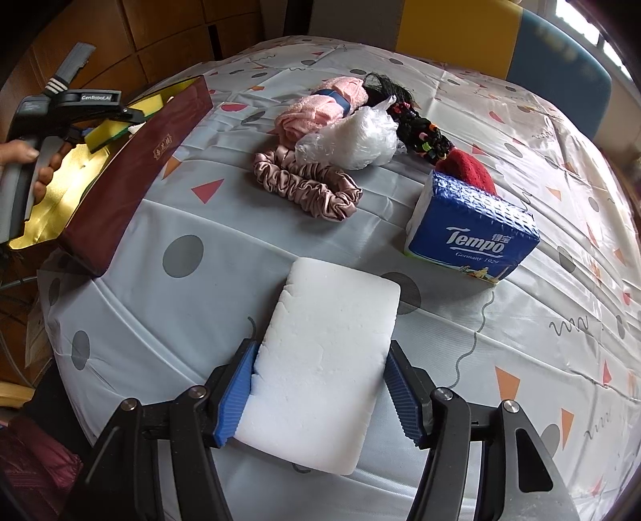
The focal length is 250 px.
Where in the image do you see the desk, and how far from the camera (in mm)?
(281, 248), 148 mm

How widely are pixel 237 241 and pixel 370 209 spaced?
0.091 m

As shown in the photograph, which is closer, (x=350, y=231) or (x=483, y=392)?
(x=483, y=392)

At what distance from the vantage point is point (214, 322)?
0.127 metres

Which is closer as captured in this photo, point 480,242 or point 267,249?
point 480,242

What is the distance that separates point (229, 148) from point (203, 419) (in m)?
0.219

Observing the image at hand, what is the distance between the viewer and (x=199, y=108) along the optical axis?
0.739 ft

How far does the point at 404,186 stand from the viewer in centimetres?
17.3

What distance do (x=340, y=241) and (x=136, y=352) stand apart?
0.147 metres

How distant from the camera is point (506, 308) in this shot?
0.130m

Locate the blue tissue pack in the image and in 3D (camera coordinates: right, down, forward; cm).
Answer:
[473,236], at (8.2, -2.3, 11.1)

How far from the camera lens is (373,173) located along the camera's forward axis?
0.587ft

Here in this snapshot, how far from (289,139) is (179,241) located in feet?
0.369

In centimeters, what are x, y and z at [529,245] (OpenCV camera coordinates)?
(11.8, -1.9, 9.9)

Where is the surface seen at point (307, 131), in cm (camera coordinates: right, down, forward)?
(-0.9, -11.0, 15.9)

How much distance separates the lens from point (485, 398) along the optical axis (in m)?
0.106

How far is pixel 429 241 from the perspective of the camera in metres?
0.127

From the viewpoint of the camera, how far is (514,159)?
205 millimetres

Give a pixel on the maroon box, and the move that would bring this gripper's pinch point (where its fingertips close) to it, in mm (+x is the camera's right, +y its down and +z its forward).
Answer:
[132, 176], offset (-161, -126, 24)

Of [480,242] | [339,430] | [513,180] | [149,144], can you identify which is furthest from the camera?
[513,180]
